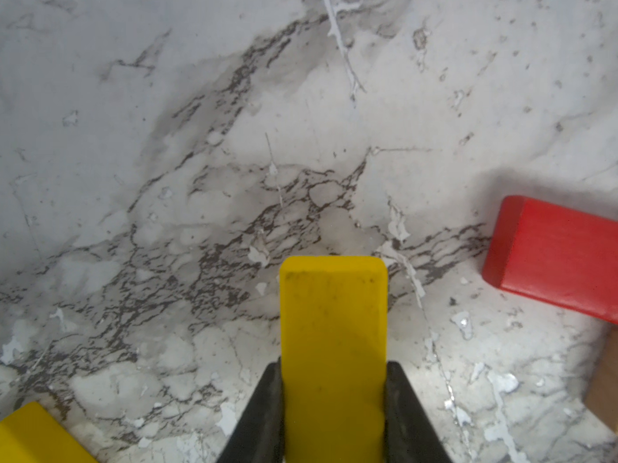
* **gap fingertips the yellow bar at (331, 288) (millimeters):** 34
